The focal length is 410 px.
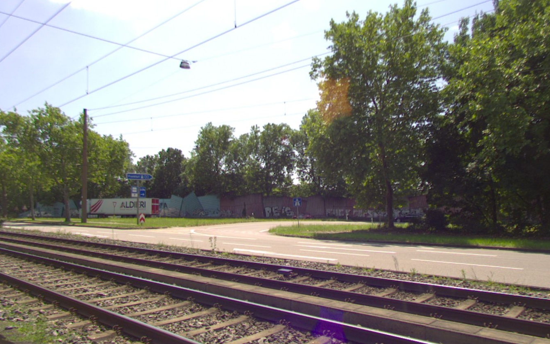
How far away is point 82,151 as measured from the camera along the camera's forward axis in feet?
140

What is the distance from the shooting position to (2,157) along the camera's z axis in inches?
2068

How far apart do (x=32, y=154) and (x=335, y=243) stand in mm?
40656

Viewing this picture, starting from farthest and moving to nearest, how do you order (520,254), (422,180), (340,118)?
(422,180) → (340,118) → (520,254)

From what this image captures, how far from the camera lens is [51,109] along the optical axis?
1789 inches

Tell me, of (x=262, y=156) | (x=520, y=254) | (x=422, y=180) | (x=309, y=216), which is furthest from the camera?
(x=262, y=156)

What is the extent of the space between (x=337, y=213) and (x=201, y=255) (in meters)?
61.8

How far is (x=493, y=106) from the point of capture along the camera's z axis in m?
19.0

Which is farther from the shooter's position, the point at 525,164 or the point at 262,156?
the point at 262,156

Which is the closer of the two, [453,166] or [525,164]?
[525,164]

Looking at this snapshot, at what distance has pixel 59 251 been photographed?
14167 mm

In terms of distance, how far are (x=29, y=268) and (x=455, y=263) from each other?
10761mm

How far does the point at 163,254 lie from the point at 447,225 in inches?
877

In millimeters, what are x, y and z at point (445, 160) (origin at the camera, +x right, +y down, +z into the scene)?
(11285, -682, 26798)

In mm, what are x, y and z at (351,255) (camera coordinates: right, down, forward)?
(2448, 2581, 12814)

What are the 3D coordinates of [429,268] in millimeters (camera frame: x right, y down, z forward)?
(3738, 2258, 9626)

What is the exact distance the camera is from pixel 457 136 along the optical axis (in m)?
27.1

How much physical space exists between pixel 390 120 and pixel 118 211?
214 feet

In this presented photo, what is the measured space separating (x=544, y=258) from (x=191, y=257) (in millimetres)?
10747

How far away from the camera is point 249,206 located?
3006 inches

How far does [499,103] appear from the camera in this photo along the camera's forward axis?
18.8 meters

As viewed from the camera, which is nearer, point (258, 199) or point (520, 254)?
point (520, 254)

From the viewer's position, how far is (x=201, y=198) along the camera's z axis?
7974cm
